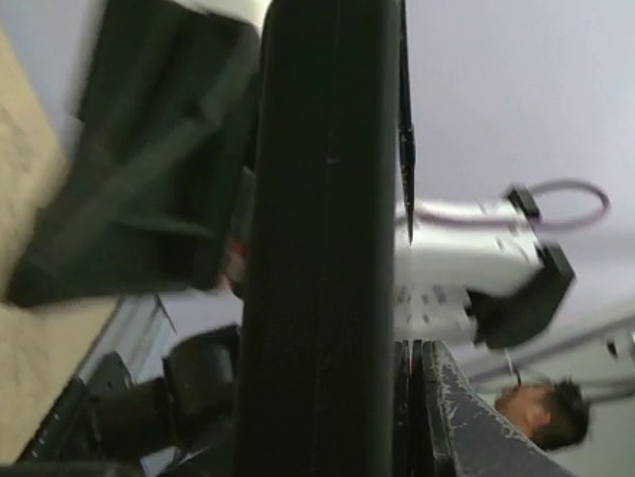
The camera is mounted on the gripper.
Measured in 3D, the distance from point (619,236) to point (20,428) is 75 centimetres.
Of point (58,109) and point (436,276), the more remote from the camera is point (58,109).
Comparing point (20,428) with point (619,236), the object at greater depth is point (619,236).
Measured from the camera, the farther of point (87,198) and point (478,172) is point (478,172).
